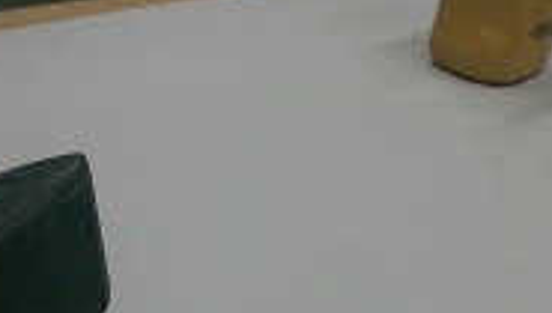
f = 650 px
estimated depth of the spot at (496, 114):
34.9 cm
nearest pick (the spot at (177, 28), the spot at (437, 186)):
The spot at (437, 186)
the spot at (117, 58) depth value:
39.9 cm
